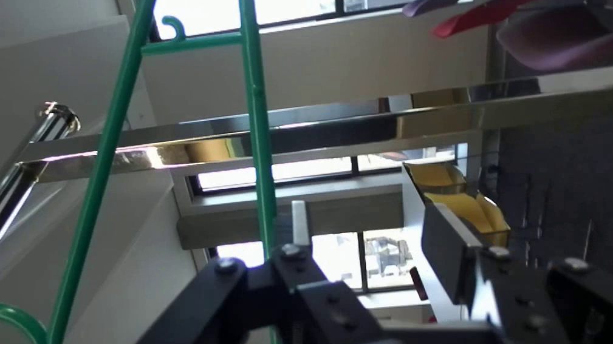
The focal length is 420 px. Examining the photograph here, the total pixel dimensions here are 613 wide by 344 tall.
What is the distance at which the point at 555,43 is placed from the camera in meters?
1.222

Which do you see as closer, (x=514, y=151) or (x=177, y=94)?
(x=514, y=151)

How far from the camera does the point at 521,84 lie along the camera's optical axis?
0.989ft

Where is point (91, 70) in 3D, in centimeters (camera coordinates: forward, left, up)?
(192.7, 102.0, 48.4)

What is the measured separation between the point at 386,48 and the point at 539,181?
1.490 meters

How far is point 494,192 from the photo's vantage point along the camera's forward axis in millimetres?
3561

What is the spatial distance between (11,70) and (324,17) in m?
2.520

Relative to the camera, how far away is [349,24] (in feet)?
10.892

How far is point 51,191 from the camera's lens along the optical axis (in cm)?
156.8

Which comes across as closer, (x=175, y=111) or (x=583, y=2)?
(x=583, y=2)

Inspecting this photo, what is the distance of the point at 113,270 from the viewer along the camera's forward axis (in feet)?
6.581

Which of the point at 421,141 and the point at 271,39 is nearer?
the point at 271,39

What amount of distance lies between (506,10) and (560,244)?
5.114 feet

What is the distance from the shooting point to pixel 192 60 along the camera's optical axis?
3431mm

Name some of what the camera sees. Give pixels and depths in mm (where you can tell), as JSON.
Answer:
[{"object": "metal post", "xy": [358, 129], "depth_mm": 300}, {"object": "green plastic hanger", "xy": [261, 142]}]

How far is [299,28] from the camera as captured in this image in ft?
10.951

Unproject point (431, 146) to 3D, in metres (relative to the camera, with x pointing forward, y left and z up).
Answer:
(3.868, -1.133, 0.232)

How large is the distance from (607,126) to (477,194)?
80.3 cm
